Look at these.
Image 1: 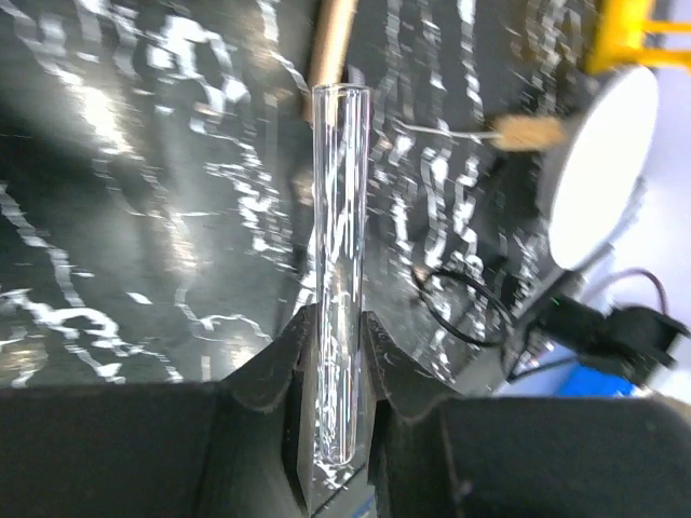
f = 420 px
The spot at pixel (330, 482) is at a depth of 387 mm.
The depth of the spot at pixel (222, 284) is 229 mm.
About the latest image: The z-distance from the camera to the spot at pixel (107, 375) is 205 mm.
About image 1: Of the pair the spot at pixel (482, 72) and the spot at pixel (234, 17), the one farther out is the spot at pixel (482, 72).
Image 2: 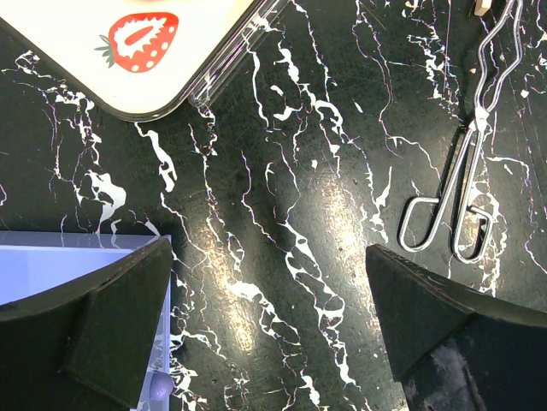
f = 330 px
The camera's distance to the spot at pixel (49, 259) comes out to 273 mm.
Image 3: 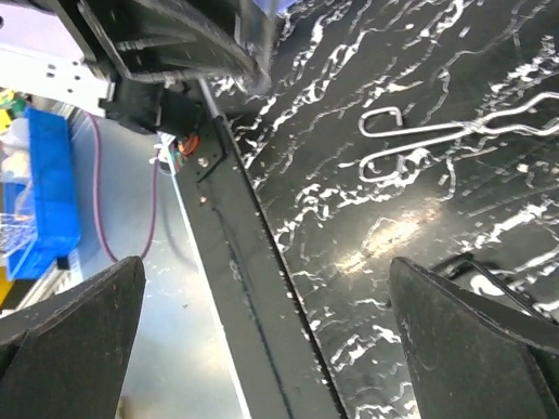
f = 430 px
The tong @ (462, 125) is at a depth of 378 mm.
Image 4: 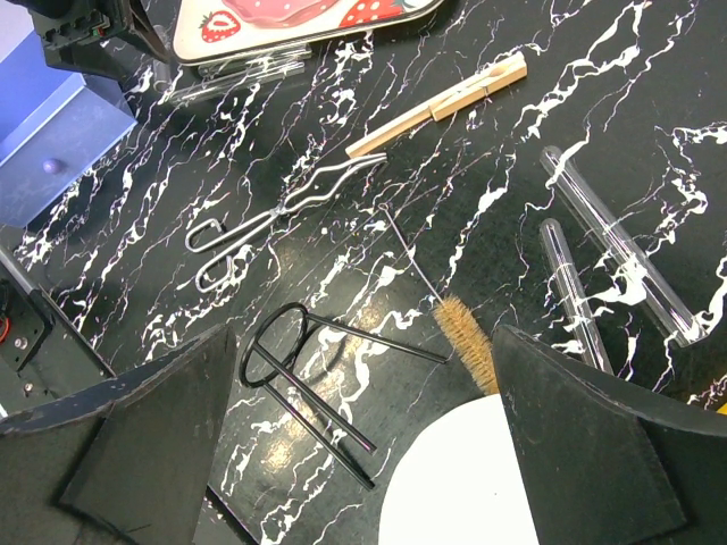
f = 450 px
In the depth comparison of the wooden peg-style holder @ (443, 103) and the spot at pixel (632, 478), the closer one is the spot at pixel (632, 478).
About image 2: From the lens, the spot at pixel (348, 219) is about 283 mm away.
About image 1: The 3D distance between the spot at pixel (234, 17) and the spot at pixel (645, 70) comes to 400 mm.
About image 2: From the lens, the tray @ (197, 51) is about 263 mm away.
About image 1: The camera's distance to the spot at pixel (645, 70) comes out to 394 mm.
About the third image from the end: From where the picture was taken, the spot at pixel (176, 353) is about 286 mm away.
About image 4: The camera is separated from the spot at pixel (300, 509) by 374 mm.
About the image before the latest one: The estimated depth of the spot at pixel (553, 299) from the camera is 322 mm.
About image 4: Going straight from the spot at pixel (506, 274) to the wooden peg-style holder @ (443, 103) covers 165 mm.
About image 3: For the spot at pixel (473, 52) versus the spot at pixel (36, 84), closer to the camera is the spot at pixel (473, 52).
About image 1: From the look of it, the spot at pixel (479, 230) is 389 mm from the camera.
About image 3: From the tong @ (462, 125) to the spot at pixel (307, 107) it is 191 mm.
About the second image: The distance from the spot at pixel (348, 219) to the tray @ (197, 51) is 183 mm.
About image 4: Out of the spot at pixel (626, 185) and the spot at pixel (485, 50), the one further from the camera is the spot at pixel (485, 50).
